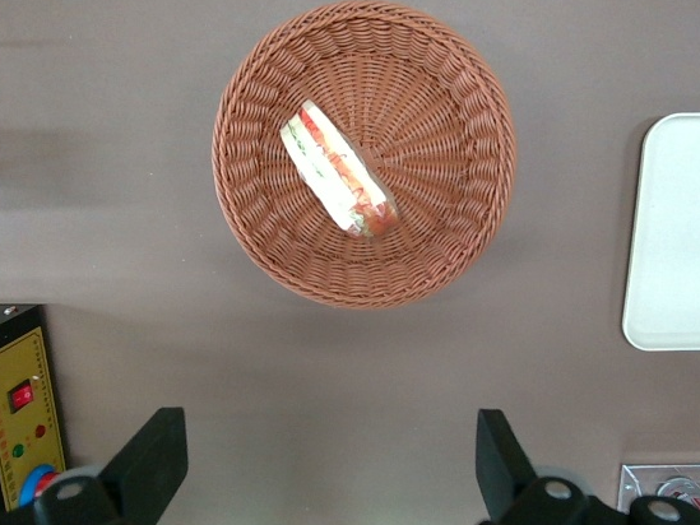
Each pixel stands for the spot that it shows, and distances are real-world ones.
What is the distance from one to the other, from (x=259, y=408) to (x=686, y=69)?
0.606 m

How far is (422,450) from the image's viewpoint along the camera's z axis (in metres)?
0.617

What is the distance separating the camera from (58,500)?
0.339 ft

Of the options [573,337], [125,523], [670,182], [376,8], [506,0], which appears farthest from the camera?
[573,337]

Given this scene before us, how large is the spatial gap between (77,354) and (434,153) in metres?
0.482

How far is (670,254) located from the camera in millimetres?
536

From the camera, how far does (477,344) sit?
0.577 meters

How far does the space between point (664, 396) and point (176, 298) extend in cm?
59.5

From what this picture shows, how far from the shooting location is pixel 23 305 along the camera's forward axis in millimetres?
586

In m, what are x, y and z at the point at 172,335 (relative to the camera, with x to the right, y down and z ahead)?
(-0.209, 0.087, 0.594)

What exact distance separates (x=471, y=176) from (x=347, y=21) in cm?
19.4

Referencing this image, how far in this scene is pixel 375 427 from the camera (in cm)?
61.2

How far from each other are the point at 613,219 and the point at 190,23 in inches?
19.48

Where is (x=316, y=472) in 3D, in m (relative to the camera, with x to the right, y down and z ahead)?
(-0.042, 0.267, 0.632)

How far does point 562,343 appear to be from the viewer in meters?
0.571

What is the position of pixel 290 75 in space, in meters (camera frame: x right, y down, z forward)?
(-0.060, -0.188, 0.497)

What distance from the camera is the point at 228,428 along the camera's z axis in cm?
62.2

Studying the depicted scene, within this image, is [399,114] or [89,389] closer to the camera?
[399,114]

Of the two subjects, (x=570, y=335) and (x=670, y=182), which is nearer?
(x=670, y=182)

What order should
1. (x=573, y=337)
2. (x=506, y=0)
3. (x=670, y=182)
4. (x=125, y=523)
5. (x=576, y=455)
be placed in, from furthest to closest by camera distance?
(x=576, y=455) > (x=573, y=337) > (x=670, y=182) > (x=506, y=0) > (x=125, y=523)

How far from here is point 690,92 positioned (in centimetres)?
49.4

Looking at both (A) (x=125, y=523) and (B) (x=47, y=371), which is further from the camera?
(B) (x=47, y=371)

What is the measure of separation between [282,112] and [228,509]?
0.505m
